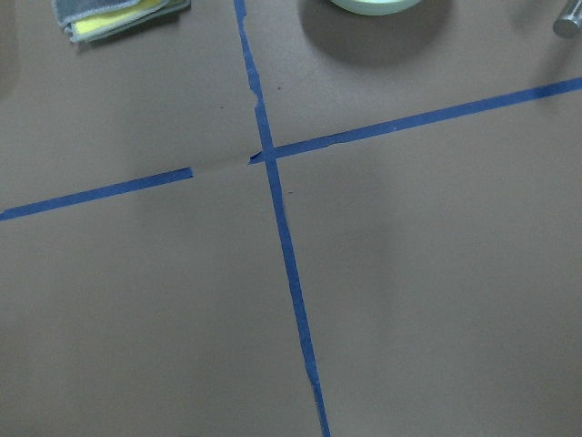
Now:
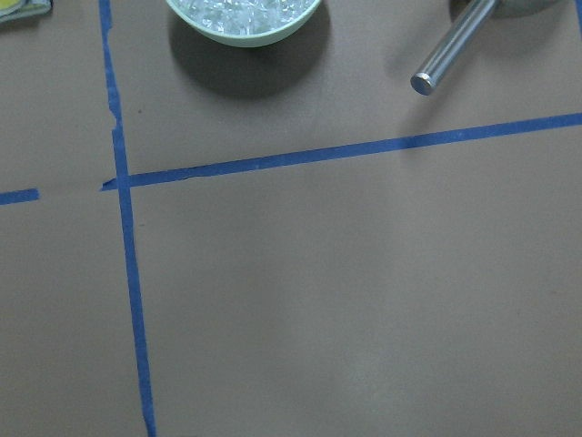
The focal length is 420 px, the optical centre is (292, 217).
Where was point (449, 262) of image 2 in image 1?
out of view
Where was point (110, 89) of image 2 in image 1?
[250, 70]
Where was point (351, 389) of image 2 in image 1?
[506, 334]
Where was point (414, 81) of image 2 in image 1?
[557, 24]
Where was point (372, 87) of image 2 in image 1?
[500, 42]
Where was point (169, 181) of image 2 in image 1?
[311, 150]
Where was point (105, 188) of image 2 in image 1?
[252, 161]
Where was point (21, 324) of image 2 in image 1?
[186, 292]
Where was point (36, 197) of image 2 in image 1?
[191, 175]
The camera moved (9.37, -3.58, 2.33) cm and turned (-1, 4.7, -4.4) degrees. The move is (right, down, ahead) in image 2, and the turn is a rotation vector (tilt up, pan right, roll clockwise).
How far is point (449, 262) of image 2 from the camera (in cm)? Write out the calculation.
In image 1: out of view, so can't triangulate
Depth by eye ≈ 34.3 cm
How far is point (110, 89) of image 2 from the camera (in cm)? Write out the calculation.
In image 1: (250, 70)
Lens distortion: small
Without the rotation = (250, 70) rotated by (1, -4.7, 4.4) degrees = (226, 56)
Parallax in x = 226 - 110 = 116 px
Pixels from centre = 226 - 292 = -66 px
Depth = (focal length × move right - pixels from centre × move ahead) / parallax = (420 × 9.37 - (-66) × 2.33) / 116 = (3935.4 - (-153.78)) / 116 = 4089.18 / 116 = 35.3 cm
